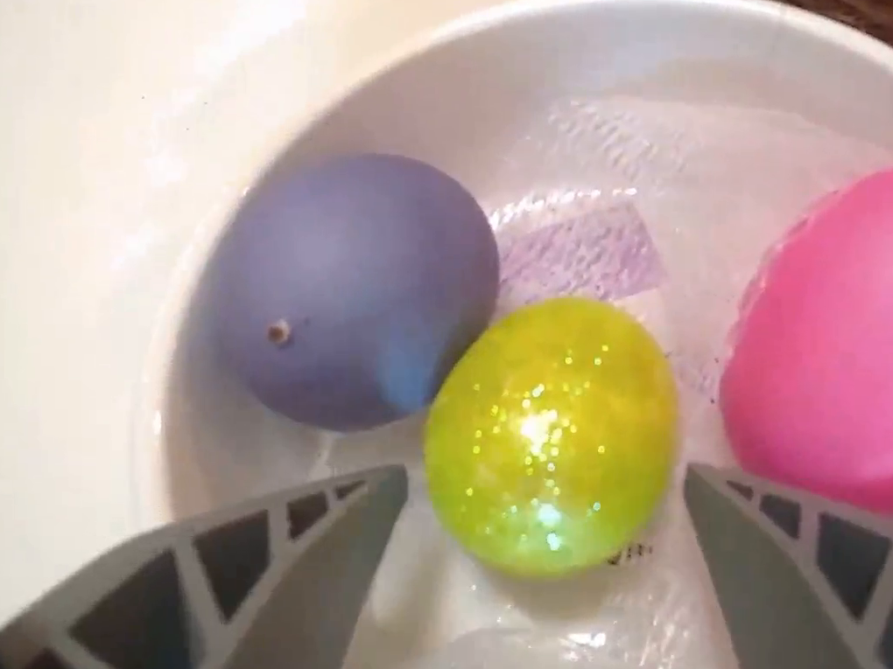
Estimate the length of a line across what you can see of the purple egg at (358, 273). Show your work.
Physical size ≈ 4.4 cm
Edges: (264, 402), (435, 169)
Apparent size = √((435 − 264)² + (402 − 169)²) = 289 px
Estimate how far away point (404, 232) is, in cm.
12.2
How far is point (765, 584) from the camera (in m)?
0.096
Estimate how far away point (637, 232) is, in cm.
16.3
